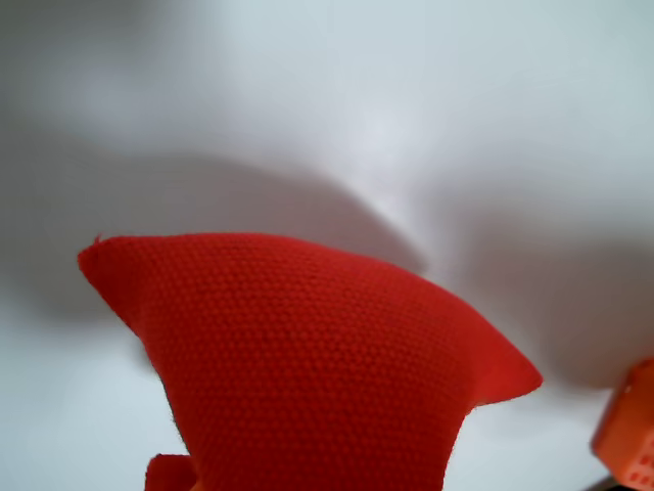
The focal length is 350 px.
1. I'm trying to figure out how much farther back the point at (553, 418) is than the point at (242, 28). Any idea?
0.063 m
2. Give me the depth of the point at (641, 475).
0.123 m
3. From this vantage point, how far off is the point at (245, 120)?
0.102 m
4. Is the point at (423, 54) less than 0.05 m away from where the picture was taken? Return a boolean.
False
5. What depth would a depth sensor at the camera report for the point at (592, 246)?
0.126 m
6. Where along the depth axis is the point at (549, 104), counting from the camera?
0.106 m
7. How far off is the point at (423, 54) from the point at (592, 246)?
0.090 m
